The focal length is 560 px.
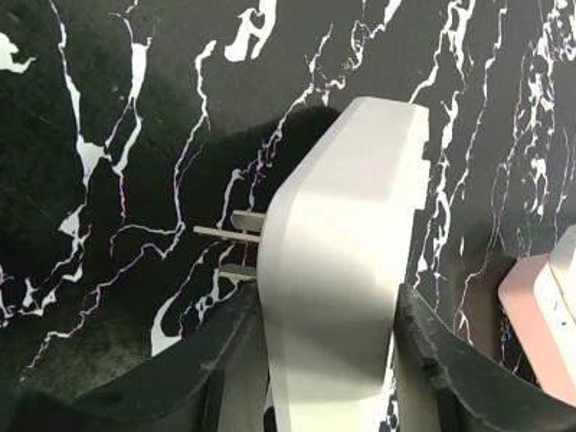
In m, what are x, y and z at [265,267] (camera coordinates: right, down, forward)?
(-0.005, 0.011, 0.124)

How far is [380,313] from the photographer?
0.124 m

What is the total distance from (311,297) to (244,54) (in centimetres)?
10.9

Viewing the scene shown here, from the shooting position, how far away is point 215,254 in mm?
192

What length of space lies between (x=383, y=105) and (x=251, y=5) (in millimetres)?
59

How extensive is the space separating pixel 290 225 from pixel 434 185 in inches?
7.03

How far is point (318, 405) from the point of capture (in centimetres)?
15.1

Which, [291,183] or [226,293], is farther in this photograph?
[226,293]

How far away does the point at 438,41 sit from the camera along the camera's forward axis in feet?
0.937

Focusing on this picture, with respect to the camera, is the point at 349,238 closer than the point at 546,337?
Yes

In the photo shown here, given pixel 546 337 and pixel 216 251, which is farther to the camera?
pixel 546 337

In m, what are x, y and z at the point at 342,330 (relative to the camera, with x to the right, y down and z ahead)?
(0.013, 0.027, 0.129)

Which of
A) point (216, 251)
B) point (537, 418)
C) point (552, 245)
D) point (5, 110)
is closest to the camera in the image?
point (537, 418)

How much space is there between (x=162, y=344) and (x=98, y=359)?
20 mm

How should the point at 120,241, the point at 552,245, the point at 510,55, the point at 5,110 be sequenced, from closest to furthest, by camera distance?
the point at 5,110
the point at 120,241
the point at 510,55
the point at 552,245

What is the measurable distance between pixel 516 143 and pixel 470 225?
7.8 cm

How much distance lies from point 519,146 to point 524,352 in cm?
13.0

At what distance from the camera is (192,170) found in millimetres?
187

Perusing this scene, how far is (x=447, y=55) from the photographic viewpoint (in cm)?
29.1

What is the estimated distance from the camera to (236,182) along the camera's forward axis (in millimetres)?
199

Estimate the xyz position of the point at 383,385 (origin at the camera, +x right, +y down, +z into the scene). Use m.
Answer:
(0.025, 0.043, 0.141)

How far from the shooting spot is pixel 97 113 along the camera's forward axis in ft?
0.544

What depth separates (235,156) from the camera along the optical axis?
199 mm
